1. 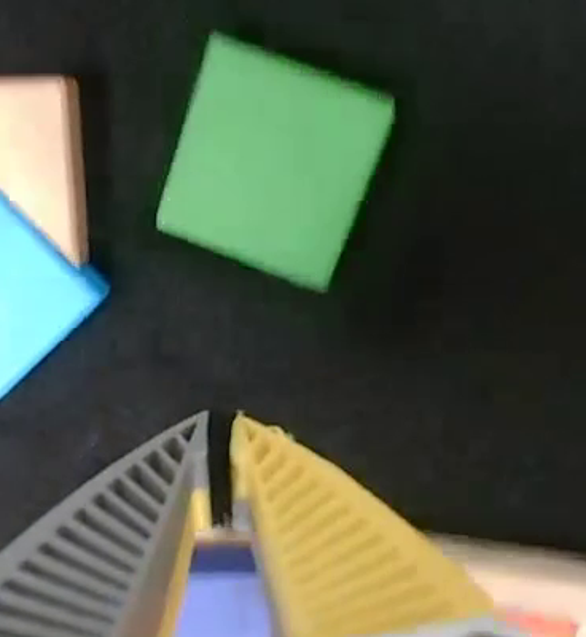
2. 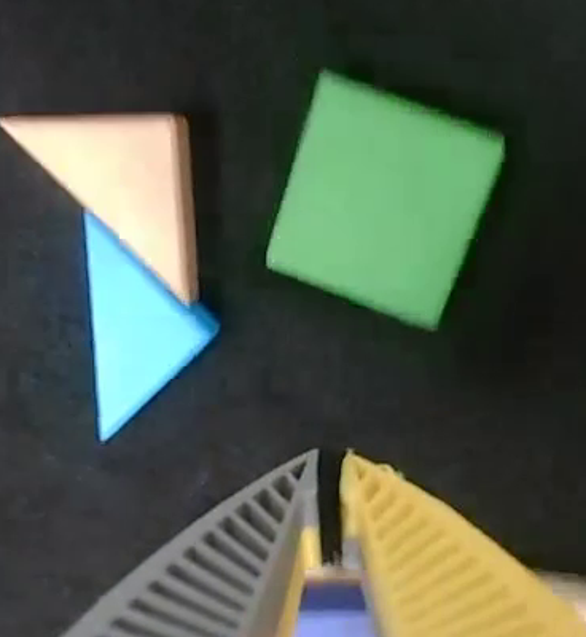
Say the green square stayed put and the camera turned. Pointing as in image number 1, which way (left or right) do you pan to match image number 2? left
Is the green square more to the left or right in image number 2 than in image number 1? right
